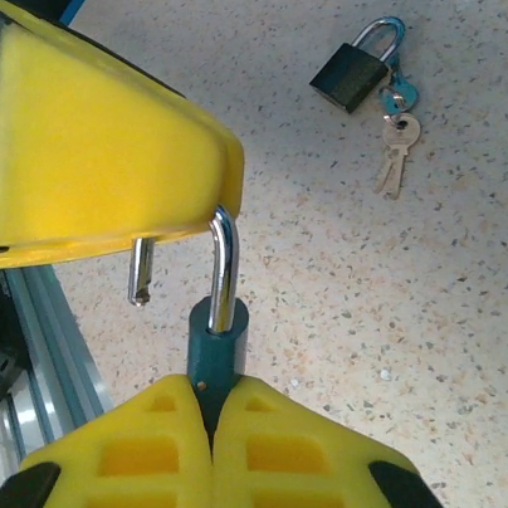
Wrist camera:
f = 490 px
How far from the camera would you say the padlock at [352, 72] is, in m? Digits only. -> 0.244
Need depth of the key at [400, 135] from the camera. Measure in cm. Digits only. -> 22.4
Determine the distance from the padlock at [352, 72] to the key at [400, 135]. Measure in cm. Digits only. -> 4.4
